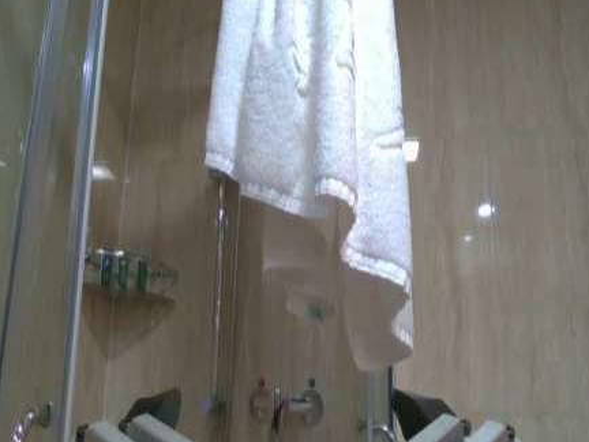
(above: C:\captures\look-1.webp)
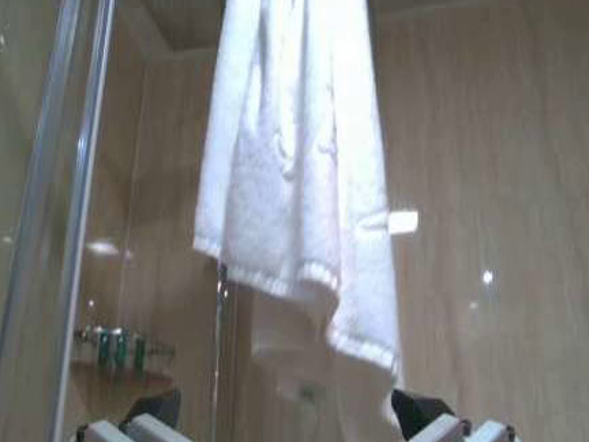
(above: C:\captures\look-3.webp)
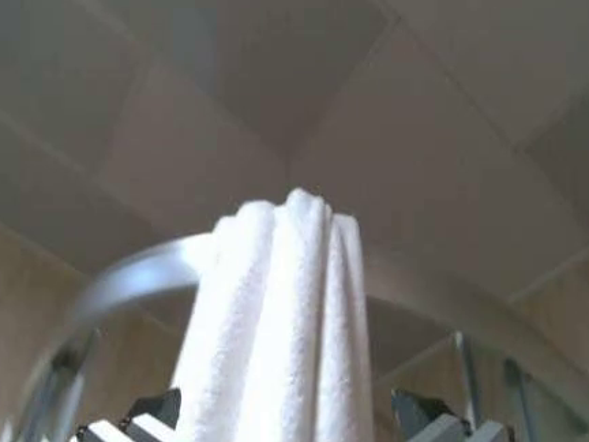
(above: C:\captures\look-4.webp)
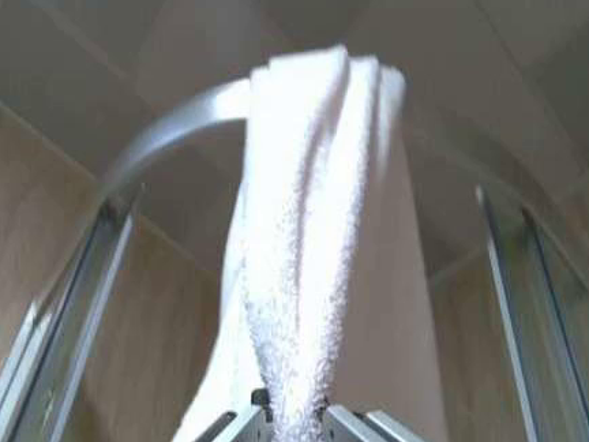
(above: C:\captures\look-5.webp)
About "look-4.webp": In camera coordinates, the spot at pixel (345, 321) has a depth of 416 millimetres.
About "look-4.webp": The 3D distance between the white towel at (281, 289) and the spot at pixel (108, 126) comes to 617 millimetres.
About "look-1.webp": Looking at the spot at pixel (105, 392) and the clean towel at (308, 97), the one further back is the spot at pixel (105, 392).
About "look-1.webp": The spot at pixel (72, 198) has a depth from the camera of 563 millimetres.
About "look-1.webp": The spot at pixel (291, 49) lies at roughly 601 millimetres from the camera.
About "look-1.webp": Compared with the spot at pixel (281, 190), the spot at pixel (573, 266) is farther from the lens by 654 millimetres.
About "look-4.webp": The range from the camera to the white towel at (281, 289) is 422 millimetres.
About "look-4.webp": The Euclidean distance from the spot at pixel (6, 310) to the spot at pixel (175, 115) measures 567 millimetres.
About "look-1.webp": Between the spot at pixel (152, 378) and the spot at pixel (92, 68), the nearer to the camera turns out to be the spot at pixel (92, 68).
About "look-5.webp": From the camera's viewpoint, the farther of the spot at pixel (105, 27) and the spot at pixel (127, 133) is the spot at pixel (127, 133).
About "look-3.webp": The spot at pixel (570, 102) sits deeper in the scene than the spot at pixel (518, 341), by 210 millimetres.
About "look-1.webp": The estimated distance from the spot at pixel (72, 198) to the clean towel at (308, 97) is 326 millimetres.
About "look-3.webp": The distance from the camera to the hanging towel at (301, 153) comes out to 587 millimetres.
